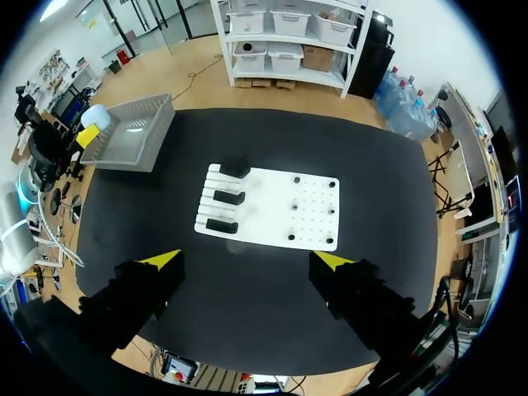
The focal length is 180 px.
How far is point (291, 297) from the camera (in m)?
0.293
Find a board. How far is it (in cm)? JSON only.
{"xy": [272, 227], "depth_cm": 33.7}
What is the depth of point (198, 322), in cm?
28.3
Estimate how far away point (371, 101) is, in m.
1.366
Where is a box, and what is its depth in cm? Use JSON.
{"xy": [133, 133], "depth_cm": 47.3}
